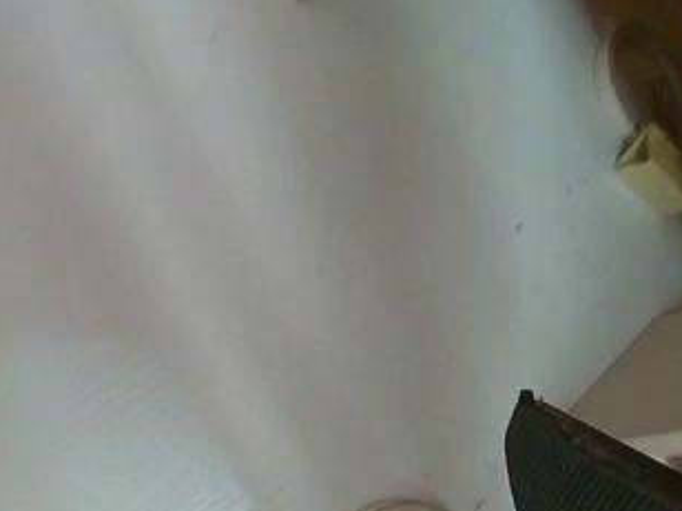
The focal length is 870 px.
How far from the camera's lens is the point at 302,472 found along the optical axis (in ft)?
1.11

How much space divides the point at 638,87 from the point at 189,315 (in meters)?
0.38

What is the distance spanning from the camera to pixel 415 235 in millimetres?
419

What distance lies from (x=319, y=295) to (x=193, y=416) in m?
0.08

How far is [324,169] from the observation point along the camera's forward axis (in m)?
0.39

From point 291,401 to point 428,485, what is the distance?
0.08 meters

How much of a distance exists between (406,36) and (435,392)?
183 millimetres

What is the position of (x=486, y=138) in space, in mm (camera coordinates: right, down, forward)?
(75, -61, 474)

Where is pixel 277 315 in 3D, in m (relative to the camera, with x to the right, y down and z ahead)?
(-0.026, 0.025, 0.354)

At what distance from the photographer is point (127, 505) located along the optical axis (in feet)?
0.95

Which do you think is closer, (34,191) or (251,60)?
(34,191)

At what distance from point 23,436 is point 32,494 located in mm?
19

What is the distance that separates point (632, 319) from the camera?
516 millimetres

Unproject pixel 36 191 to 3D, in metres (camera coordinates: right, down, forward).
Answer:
(-0.108, -0.023, 0.301)

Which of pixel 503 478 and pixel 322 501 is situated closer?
pixel 322 501

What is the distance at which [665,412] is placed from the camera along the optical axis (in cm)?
40.2

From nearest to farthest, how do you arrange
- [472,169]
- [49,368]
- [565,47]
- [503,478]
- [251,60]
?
[49,368] → [251,60] → [503,478] → [472,169] → [565,47]

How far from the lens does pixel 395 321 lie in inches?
15.58

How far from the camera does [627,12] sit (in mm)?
610

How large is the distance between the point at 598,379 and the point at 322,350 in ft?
0.62

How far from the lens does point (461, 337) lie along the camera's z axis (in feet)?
1.38

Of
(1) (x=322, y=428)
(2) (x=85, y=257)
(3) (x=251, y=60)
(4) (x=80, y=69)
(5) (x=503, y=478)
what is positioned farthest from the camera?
(5) (x=503, y=478)

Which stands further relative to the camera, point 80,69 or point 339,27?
point 339,27
